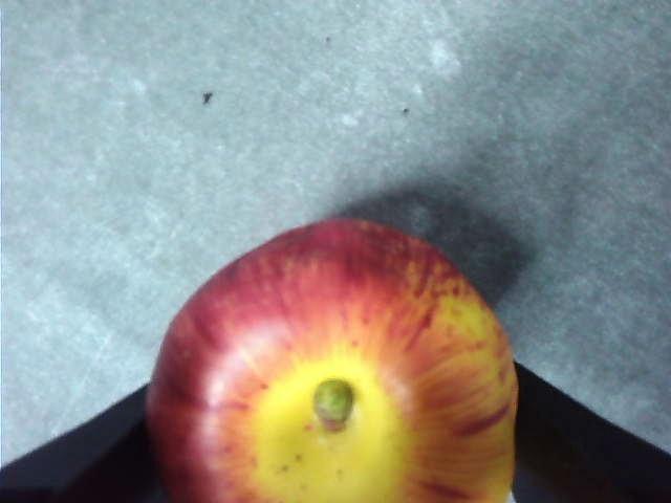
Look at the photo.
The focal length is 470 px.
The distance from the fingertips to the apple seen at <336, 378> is 49 millimetres.
